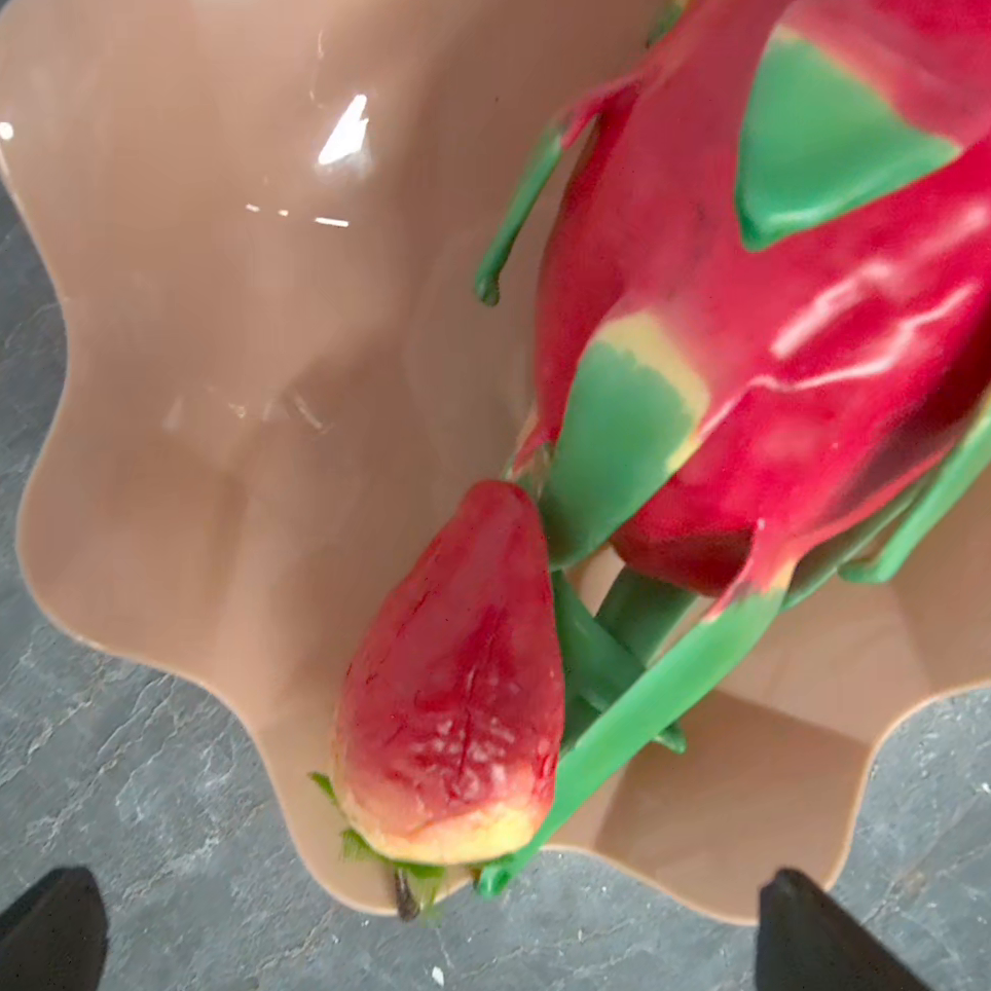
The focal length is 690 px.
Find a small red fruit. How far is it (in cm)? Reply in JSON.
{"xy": [453, 694], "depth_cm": 12.7}
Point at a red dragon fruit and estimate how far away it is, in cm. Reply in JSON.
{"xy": [842, 278], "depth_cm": 10.0}
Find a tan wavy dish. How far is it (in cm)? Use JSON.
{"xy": [222, 298], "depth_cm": 17.9}
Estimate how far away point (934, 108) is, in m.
0.089
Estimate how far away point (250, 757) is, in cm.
22.8
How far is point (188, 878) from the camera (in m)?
0.236
